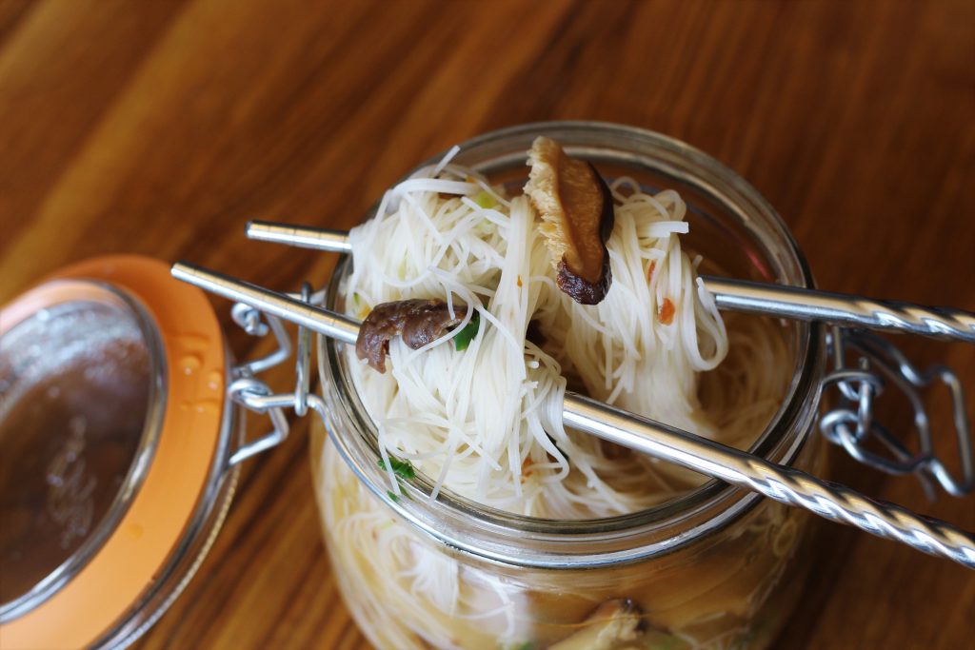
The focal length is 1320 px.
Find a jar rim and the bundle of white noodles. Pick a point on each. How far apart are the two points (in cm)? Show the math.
Jar rim: at (619, 522), depth ≈ 23.3 cm
Bundle of white noodles: at (524, 378), depth ≈ 24.2 cm
Gap in the image plane ≈ 3.0 cm
Depth gap = 24.2 − 23.3 = 0.9 cm
Distance = √(gap in the image plane² + depth gap²) = √(3.0² + 0.9²) = 3.1 cm
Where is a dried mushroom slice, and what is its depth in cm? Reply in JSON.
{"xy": [573, 219], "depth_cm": 25.1}
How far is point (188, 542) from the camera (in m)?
0.286
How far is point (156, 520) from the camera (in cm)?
28.5
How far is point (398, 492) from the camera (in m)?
0.246
